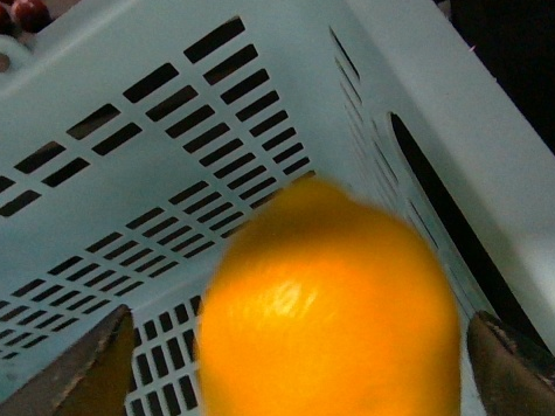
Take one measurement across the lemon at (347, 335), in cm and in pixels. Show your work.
Real span ~ 6.0 cm
Endpoints: (198, 335), (459, 335)
Span in the image = 459 - 198 = 261 px
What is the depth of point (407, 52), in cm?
11.6
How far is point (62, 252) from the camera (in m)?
0.266
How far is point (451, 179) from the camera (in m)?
0.109
